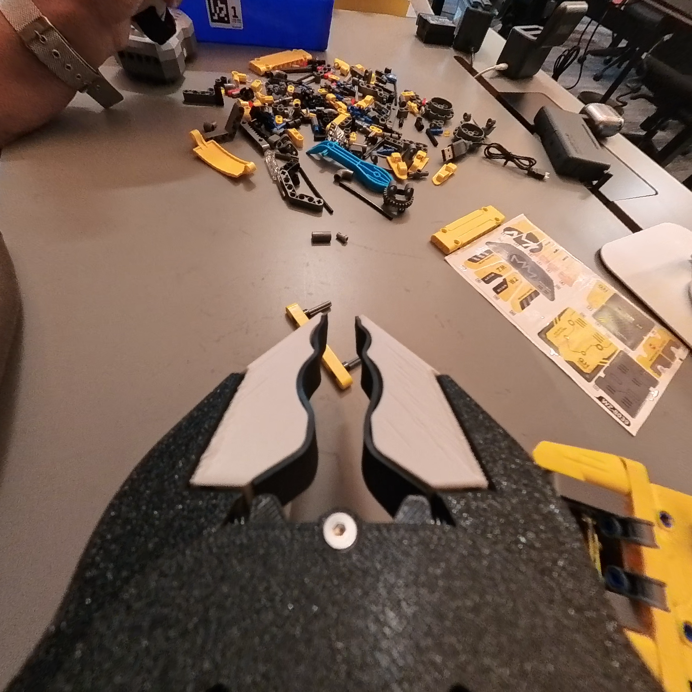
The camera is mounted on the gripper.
From the camera, how far is pixel (464, 119)? Round it. Reply in plain English.
=> From the look of it, pixel (464, 119) is 0.38 meters from the camera.
Camera-wise, the sticker sheet at (561, 318) or the yellow assembly at (636, 524), which is closer? Reply in plain English.
=> Out of the sticker sheet at (561, 318) and the yellow assembly at (636, 524), closest to the camera is the yellow assembly.
depth from camera for the yellow panel at (468, 228)
Round it. Reply in plain English.
=> The yellow panel at (468, 228) sits 0.27 meters from the camera.
Does the camera see pixel (536, 164) from a shorter distance than pixel (328, 272)?
=> No.
Tell me how far it is between pixel (279, 369) and the sticker sheet at (561, 318). Round it. Reply in plain English.
=> Going straight from pixel (279, 369) to the sticker sheet at (561, 318) covers 0.26 meters.
Need depth of pixel (279, 369) from the camera. Round it. Reply in plain English.
=> Seen from the camera, pixel (279, 369) lies at a depth of 0.10 meters.
